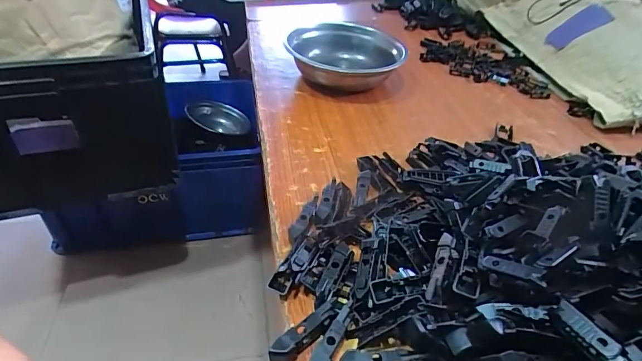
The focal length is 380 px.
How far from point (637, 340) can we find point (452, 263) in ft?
0.416

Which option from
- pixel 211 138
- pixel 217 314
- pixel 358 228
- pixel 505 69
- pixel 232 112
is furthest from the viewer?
pixel 232 112

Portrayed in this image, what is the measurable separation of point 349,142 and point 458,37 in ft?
1.566

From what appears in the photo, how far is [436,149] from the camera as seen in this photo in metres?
0.504

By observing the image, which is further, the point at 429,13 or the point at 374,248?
the point at 429,13

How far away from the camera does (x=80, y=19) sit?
68.5 centimetres

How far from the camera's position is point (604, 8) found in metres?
0.683

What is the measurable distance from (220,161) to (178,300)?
0.384 metres

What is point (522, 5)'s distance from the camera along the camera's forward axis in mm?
807

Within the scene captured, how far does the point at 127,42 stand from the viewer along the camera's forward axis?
2.532 ft

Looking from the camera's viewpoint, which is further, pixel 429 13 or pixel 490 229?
pixel 429 13

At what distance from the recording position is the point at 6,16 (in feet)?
2.058

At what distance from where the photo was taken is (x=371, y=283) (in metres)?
0.323

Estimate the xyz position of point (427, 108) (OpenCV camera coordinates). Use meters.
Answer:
(0.168, -0.114, 0.606)

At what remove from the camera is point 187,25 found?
145.6 centimetres

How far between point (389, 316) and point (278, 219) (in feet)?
0.522

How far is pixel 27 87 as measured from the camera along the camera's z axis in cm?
59.2

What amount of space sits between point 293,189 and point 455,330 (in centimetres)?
23.1

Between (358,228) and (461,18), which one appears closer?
(358,228)

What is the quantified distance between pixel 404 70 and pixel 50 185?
710 mm

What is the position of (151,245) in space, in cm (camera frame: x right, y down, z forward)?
(-46.6, 17.8, 105.5)

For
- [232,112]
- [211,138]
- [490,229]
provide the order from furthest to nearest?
[232,112] → [211,138] → [490,229]

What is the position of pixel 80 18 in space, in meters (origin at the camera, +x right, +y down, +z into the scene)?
(-0.428, -0.288, 0.685)
